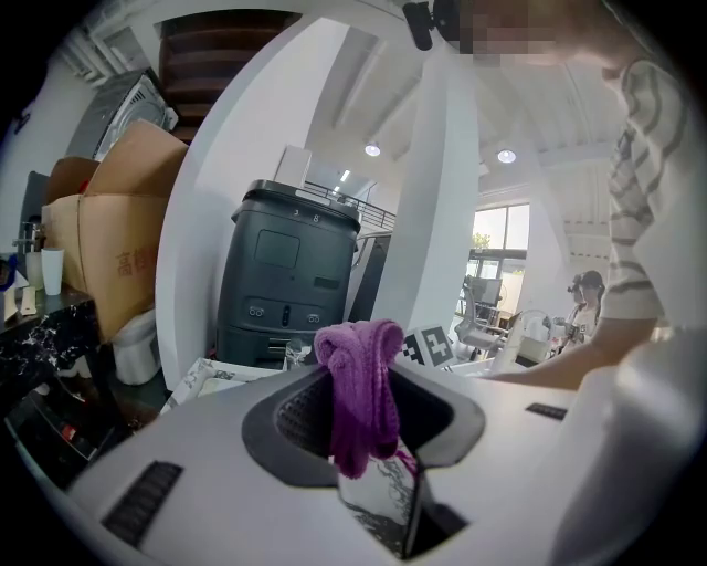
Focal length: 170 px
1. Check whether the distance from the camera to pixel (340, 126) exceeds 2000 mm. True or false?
true
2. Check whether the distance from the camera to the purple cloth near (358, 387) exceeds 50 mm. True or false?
true
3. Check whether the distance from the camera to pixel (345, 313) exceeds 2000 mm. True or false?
false
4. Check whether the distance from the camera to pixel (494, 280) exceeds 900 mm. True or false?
true
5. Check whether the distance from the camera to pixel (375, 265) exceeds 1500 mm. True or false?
false
